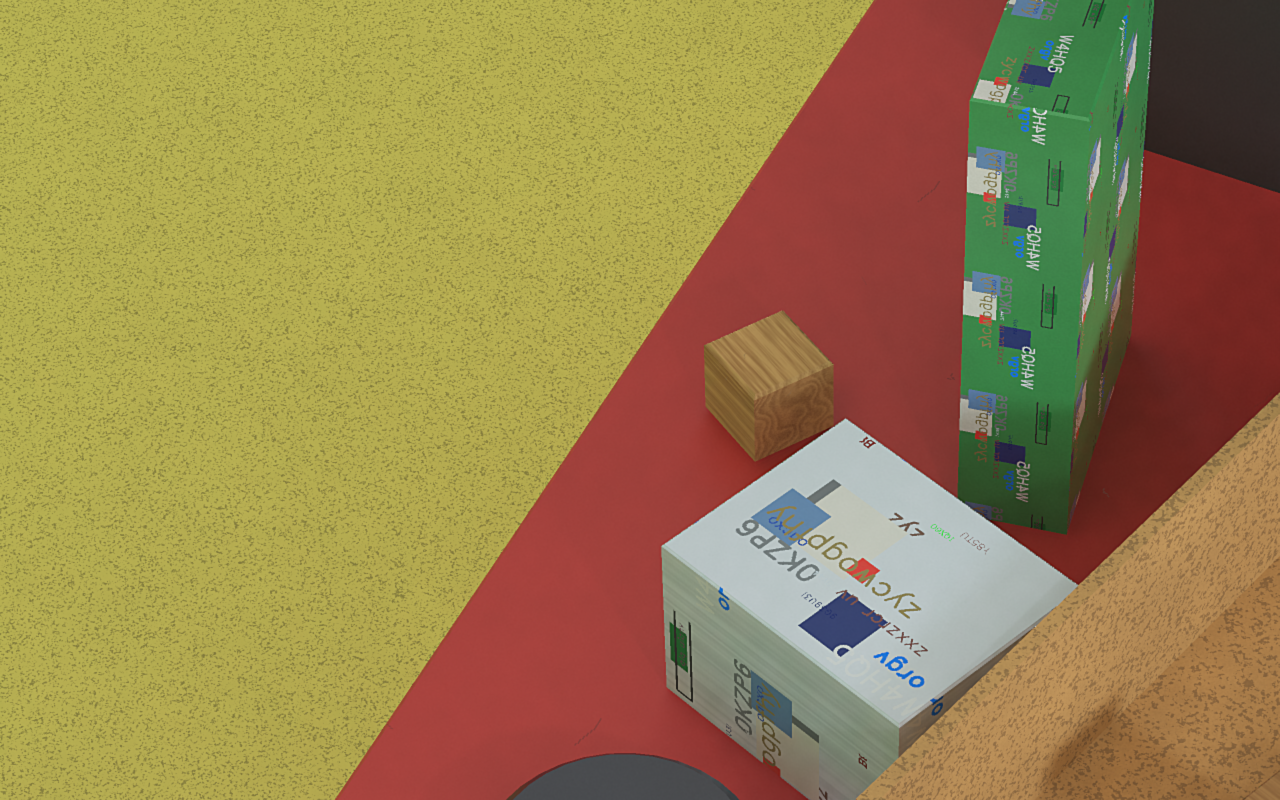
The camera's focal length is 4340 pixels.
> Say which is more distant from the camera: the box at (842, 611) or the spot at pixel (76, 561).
spot at pixel (76, 561)
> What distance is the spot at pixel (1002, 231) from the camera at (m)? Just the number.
1.33
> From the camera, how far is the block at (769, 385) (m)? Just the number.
1.42
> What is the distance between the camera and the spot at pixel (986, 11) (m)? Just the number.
1.61
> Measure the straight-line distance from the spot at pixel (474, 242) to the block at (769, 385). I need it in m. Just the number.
1.04
